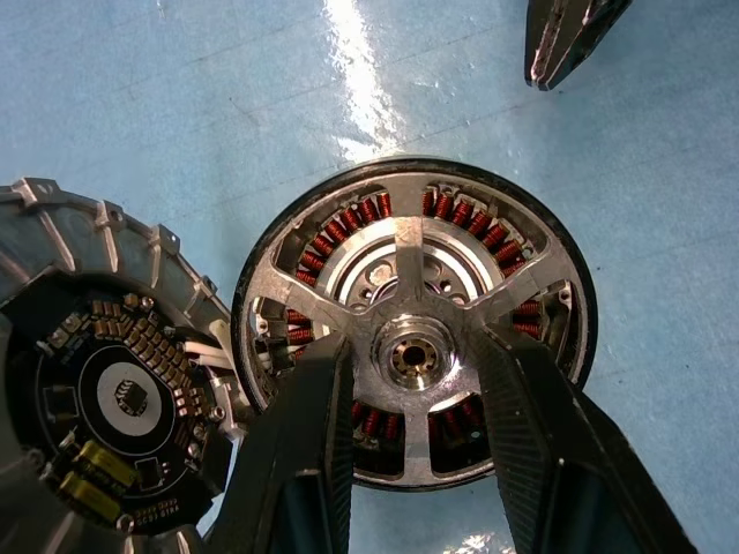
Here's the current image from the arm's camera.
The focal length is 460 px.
* **farther item, the spot at pixel <128, 240> vs the spot at pixel <174, 22>:** The spot at pixel <174, 22>.
* **sensor-to-flat shiny silver spoked rotor at pixel <413, 316> distance:** 97 mm.
* **depth of the round grey lid at pixel <98, 381>:** 96 mm.
* **distance from the round grey lid at pixel <98, 381> to the flat shiny silver spoked rotor at pixel <413, 316>:** 69 mm.
* **est. distance the spot at pixel <148, 369> to the spot at pixel <379, 25>:** 163 mm.
